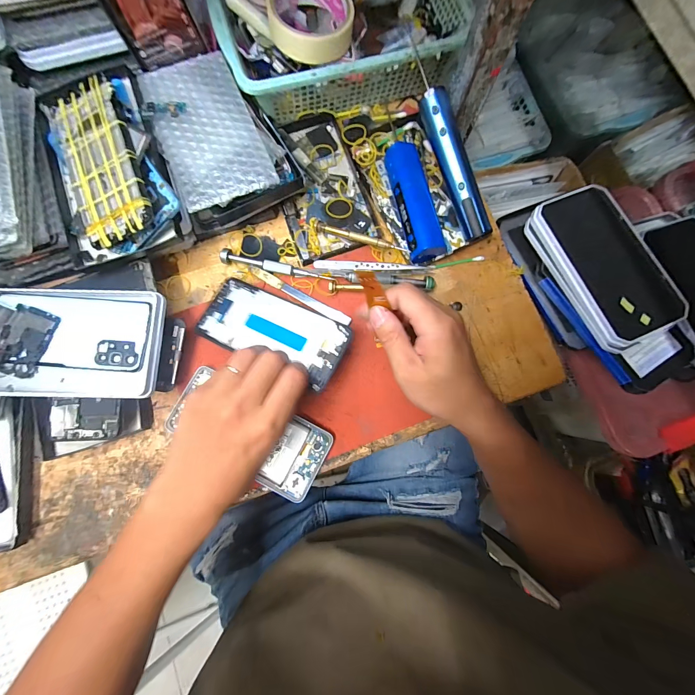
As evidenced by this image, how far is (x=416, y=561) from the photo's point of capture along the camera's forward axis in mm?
338

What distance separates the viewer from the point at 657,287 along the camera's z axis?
1.070 feet

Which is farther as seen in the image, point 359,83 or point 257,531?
point 257,531

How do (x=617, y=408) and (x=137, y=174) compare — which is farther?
(x=617, y=408)

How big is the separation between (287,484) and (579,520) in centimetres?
27.5

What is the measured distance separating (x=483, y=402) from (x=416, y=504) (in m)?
0.244

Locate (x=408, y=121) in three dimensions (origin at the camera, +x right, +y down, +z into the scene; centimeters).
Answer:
(7.4, -27.3, 37.8)

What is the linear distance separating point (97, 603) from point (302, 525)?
26.6cm

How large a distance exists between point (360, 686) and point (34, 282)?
48.5cm

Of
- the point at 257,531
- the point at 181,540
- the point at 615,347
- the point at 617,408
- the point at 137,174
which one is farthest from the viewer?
the point at 257,531

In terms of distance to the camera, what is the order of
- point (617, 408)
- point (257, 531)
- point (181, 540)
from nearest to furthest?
point (181, 540) < point (617, 408) < point (257, 531)

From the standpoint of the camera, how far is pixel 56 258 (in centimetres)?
32.6

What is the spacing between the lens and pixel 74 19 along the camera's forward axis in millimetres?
296

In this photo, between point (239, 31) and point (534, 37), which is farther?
point (534, 37)

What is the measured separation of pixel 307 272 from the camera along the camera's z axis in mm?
342

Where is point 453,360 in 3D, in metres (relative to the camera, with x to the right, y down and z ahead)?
(0.083, 0.010, 0.245)

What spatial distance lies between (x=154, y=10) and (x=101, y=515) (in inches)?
19.31

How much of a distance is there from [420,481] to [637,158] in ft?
1.941

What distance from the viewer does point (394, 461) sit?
1.486ft

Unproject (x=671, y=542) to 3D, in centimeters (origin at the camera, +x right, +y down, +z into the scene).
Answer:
(43.1, 26.0, 41.6)

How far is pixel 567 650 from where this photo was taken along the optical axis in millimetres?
219

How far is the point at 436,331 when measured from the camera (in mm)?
244

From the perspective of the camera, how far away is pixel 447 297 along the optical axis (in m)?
0.353
